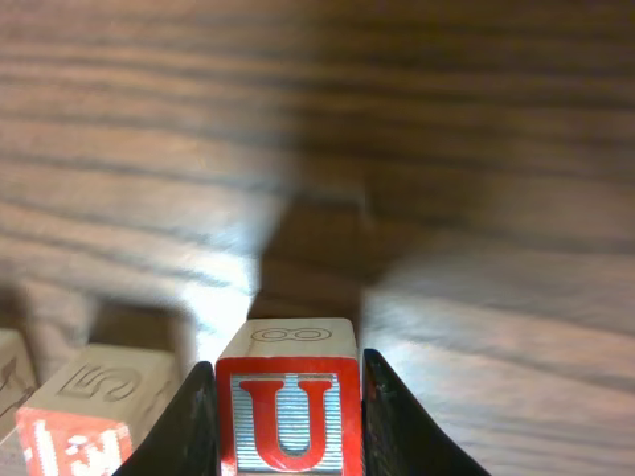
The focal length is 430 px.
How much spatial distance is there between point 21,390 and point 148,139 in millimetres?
94

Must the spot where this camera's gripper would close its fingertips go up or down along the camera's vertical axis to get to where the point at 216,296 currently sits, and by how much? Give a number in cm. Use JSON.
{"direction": "up", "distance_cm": 1.8}

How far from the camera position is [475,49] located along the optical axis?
95mm

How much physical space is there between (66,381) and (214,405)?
0.177 feet

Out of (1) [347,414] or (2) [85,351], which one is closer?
(1) [347,414]

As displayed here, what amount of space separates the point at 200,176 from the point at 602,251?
98 millimetres

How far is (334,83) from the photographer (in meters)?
0.099

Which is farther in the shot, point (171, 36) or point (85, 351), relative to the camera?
point (85, 351)

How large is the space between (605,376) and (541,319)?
2.3 centimetres

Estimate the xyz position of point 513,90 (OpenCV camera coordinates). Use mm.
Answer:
(42, -32, 97)

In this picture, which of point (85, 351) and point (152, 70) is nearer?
point (152, 70)

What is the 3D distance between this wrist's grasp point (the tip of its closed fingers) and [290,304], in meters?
0.028

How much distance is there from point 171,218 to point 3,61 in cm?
5.9

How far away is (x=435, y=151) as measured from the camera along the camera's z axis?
10.2 cm

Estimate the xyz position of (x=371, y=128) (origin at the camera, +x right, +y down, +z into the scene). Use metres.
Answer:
(0.012, -0.025, 0.101)

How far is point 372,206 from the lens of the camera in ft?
0.352

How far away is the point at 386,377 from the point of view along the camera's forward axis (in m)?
0.081

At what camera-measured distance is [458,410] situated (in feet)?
0.406

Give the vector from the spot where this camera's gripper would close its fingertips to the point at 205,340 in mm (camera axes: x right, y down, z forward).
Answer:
(-23, -4, 29)

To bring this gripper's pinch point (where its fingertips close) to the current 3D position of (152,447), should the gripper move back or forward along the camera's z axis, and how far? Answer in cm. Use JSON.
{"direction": "back", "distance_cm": 3.5}

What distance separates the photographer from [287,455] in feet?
0.289

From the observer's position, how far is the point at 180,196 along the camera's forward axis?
0.362 feet

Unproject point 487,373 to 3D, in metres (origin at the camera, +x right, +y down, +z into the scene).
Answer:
(0.045, 0.036, 0.119)

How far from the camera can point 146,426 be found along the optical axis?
0.352 feet

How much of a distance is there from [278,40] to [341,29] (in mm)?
14
